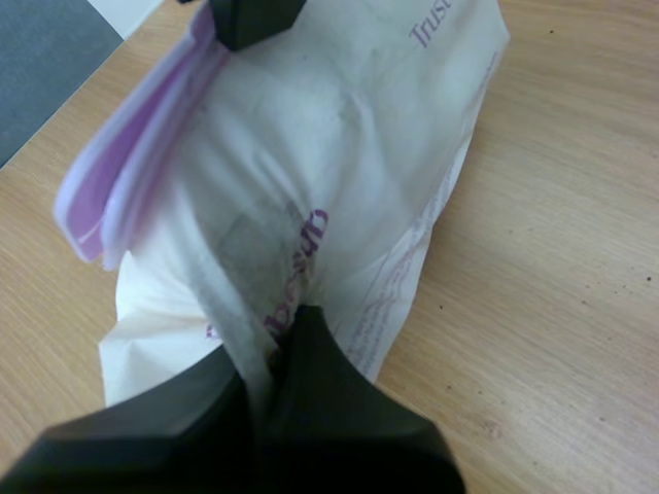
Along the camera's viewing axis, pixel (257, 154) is 4.5 in out.
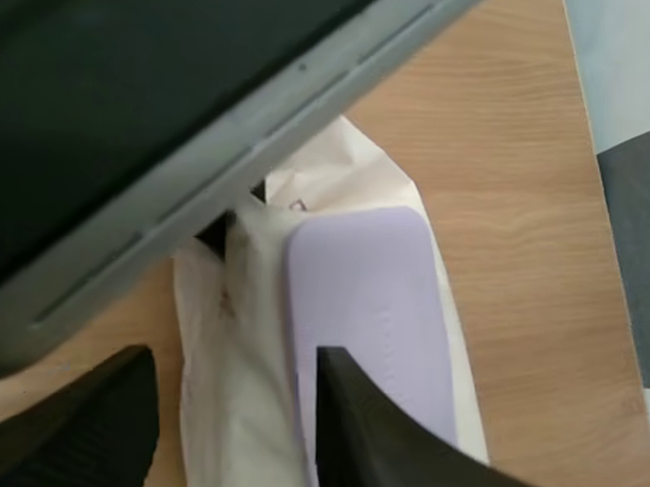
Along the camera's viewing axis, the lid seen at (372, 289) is 7.7 in out.
